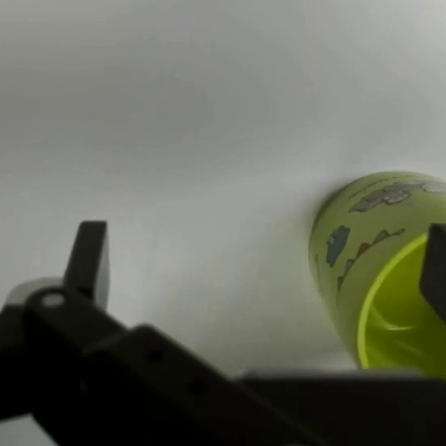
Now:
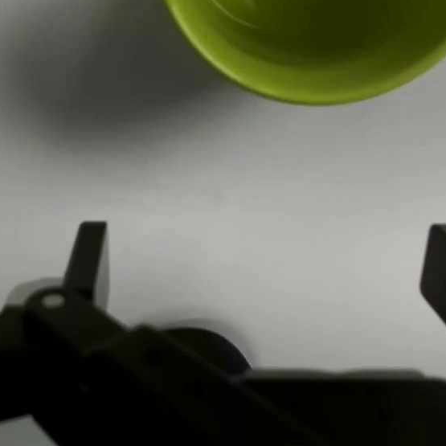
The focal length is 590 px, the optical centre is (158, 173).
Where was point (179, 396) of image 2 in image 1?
on the gripper
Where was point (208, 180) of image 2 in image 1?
hidden
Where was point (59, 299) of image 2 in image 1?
on the gripper
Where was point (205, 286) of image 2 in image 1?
out of view
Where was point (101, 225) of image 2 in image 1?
on the gripper
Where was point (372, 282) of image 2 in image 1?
out of view
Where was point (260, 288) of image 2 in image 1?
out of view
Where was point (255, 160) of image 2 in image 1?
hidden
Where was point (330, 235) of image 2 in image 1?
out of view
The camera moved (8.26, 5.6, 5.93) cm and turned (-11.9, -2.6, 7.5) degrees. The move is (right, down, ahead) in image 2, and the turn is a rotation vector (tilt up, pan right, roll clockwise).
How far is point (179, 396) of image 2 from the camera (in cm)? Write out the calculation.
Match in image 1: it moves with the camera, so can't triangulate
Depth ~ 8.3 cm
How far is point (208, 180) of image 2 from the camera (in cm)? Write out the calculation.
Match in image 1: hidden, so can't triangulate
Depth ~ 26.8 cm
